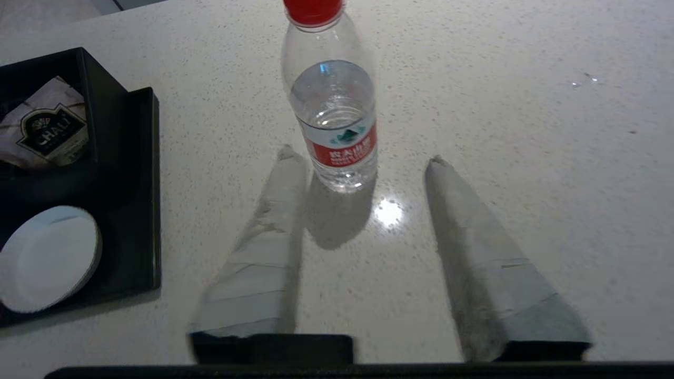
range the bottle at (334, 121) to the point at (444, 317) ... 0.192 meters
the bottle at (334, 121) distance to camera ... 0.241 meters
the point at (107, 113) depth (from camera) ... 0.355 meters
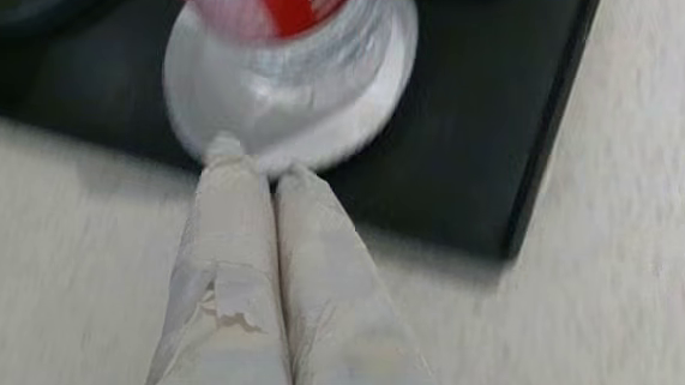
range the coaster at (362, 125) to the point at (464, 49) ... 0.049 meters
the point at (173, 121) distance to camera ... 0.321 meters
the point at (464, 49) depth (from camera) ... 0.313 meters
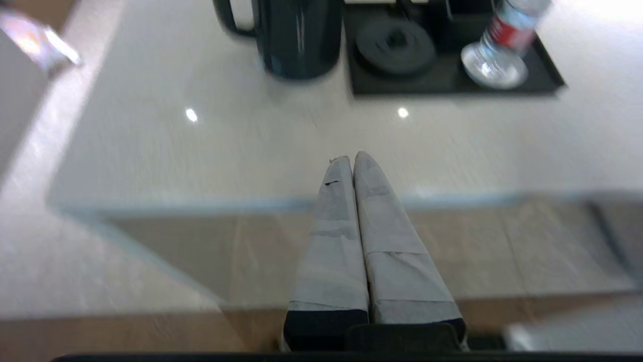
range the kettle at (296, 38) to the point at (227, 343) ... 1.125 meters
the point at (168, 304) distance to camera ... 1.215 meters
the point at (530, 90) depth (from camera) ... 0.542 meters
